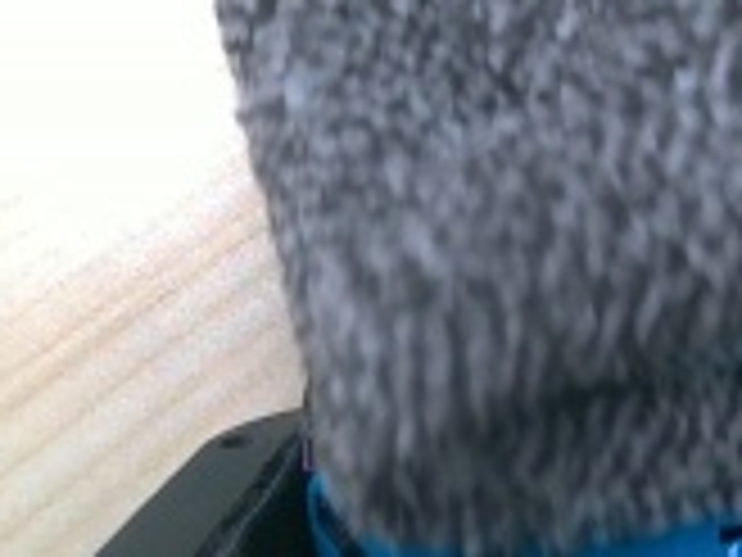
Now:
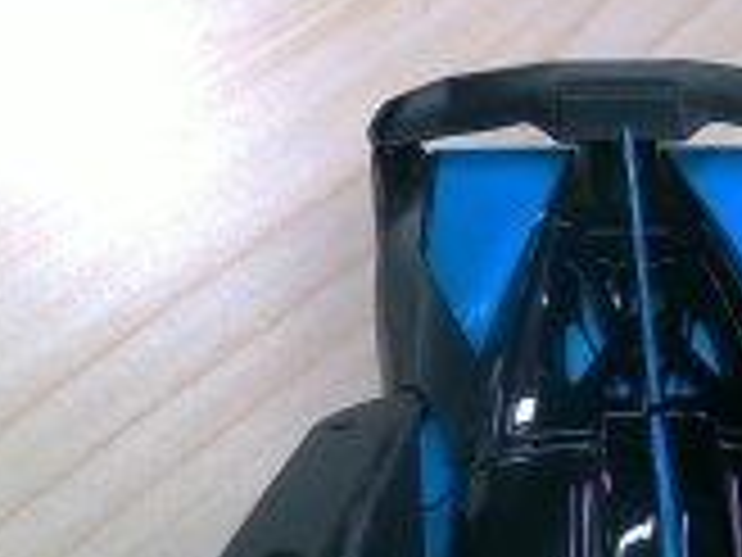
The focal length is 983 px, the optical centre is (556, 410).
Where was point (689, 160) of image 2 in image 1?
out of view
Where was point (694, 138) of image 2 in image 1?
out of view
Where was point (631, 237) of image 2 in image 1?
out of view
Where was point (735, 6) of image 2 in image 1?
out of view
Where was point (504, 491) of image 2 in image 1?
moved
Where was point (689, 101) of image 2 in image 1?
out of view
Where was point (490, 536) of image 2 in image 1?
moved
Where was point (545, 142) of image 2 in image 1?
out of view
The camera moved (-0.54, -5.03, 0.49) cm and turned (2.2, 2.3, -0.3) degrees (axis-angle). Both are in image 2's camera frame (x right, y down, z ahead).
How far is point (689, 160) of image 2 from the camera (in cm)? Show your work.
In image 1: out of view, so can't triangulate
Depth ≈ 11.5 cm
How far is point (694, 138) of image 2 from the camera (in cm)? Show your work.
In image 1: out of view, so can't triangulate
Depth ≈ 12.2 cm
